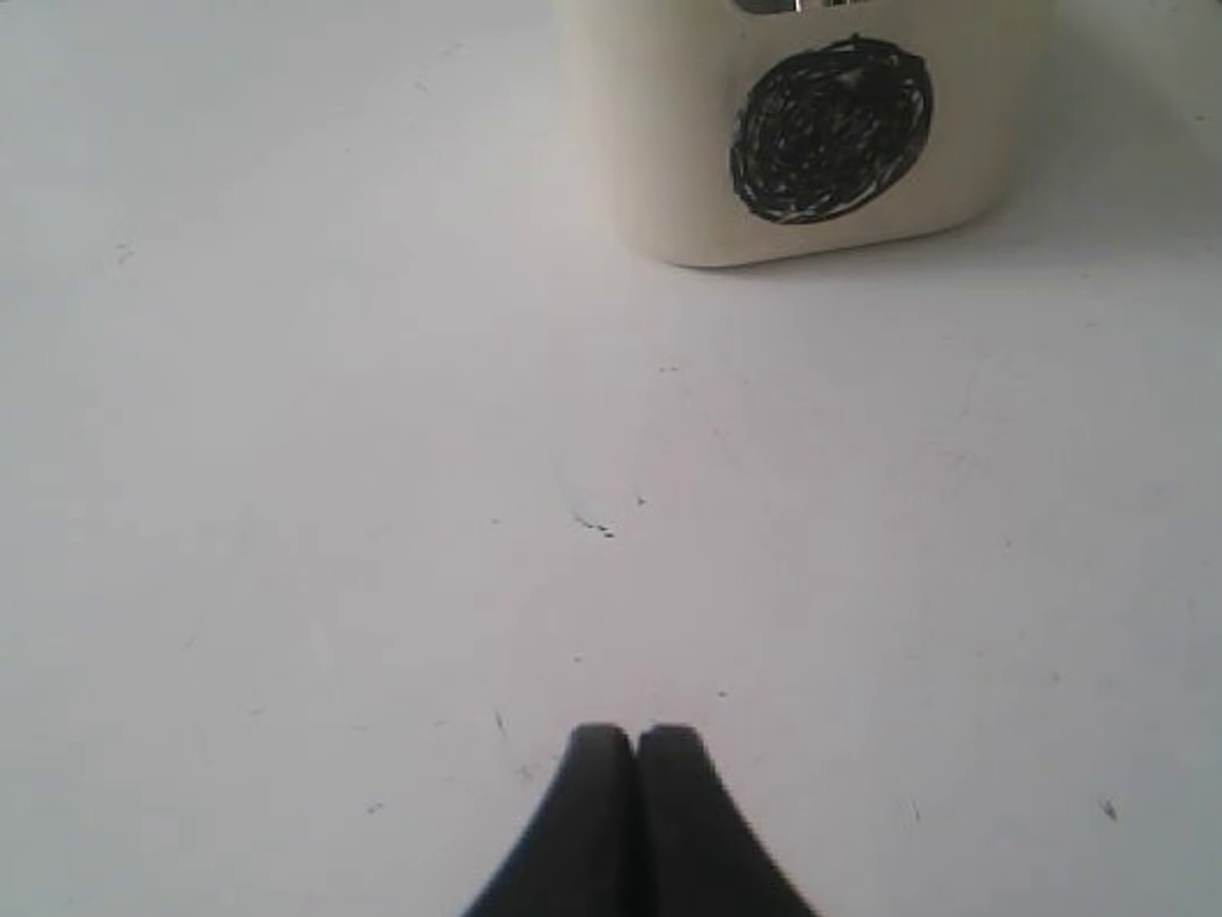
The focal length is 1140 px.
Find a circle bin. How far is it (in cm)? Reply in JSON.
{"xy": [808, 128], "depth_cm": 35.4}
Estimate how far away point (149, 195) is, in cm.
48.8
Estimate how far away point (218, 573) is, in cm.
31.3
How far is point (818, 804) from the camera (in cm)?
24.7
